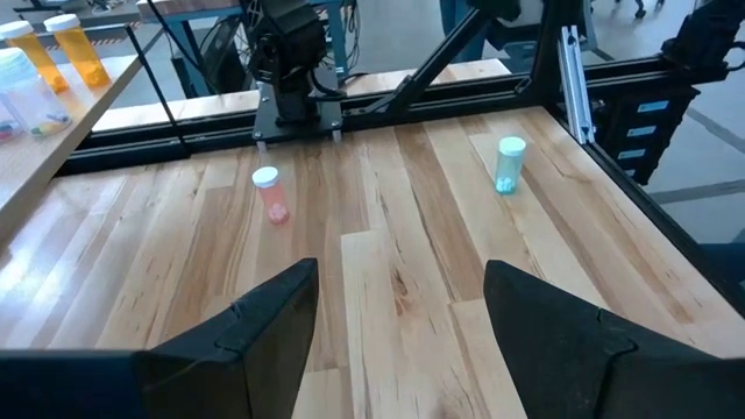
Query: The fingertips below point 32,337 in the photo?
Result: No.
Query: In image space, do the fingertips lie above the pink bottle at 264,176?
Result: No.
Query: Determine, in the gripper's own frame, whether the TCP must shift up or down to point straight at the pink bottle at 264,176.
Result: The gripper should go down.
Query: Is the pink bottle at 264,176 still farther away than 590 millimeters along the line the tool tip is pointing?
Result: No.
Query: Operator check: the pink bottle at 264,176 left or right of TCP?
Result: Left for the pink bottle at 264,176.
